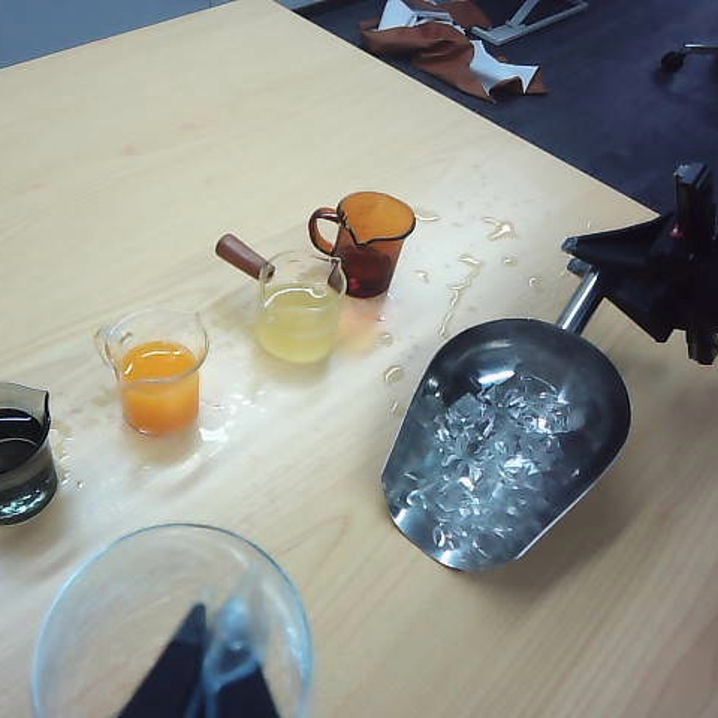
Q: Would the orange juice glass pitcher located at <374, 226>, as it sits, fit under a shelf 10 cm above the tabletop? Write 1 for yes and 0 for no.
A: 1
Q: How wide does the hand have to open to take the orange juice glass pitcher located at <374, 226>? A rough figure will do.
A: 7 cm.
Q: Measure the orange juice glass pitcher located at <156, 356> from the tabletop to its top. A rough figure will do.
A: 5 cm.
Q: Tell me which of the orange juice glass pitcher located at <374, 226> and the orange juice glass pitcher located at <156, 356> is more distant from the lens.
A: The orange juice glass pitcher located at <374, 226>.
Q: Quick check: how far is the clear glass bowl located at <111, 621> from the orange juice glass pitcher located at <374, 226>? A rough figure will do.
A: 33 cm.
